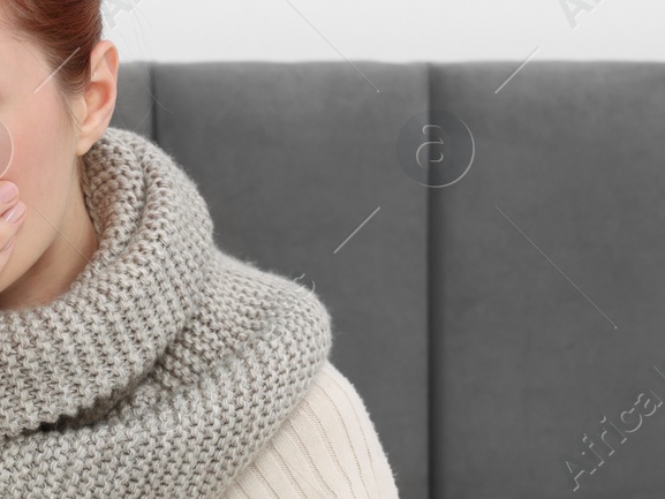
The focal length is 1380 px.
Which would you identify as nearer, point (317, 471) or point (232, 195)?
point (317, 471)

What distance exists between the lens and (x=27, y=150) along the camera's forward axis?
37.2 inches

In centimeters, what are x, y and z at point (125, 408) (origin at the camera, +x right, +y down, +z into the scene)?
(-16, 12, 104)

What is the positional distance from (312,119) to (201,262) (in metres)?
0.38

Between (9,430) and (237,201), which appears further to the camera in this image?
(237,201)

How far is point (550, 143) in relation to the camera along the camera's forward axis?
1.45 m

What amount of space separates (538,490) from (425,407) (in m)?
0.14

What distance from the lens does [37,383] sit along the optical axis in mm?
991

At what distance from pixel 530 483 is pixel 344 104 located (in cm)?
43

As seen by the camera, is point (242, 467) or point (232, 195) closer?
point (242, 467)

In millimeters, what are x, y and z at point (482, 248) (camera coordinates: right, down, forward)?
(151, 0, 1435)

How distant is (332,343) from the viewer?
4.30ft

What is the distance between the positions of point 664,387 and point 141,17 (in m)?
0.67

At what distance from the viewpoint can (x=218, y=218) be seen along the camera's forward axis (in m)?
1.40

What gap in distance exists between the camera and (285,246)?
1.41m

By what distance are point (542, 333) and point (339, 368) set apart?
8.3 inches

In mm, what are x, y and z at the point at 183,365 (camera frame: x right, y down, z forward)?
(-114, 89, 1045)

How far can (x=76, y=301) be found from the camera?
100 centimetres

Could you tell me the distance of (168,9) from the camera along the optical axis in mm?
1493

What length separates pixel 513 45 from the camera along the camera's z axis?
1.55 metres

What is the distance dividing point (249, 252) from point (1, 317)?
1.43 feet
